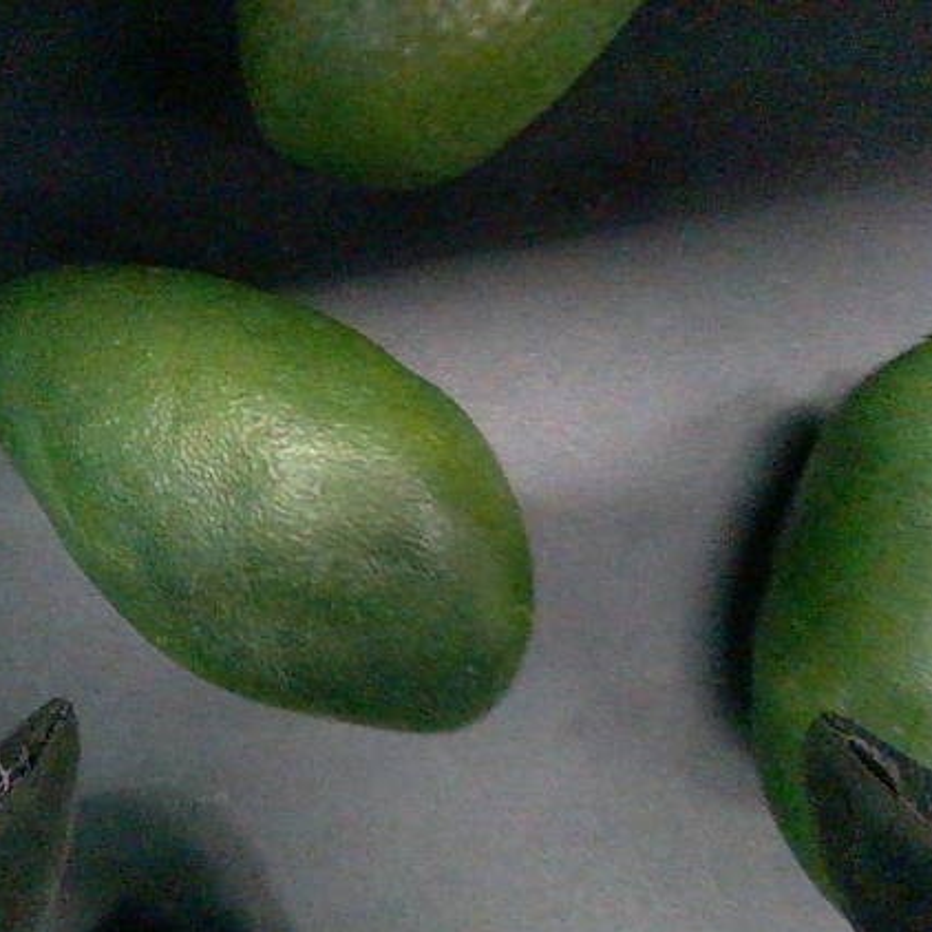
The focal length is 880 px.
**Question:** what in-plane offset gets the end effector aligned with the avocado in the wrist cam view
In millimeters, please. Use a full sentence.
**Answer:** To center the avocado on the tool axis, the gripper moves 22 millimeters left and 19 millimeters up.

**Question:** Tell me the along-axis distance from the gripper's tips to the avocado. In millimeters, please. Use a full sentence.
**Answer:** The approach-axis offset between the TCP and the avocado is 23 millimeters.

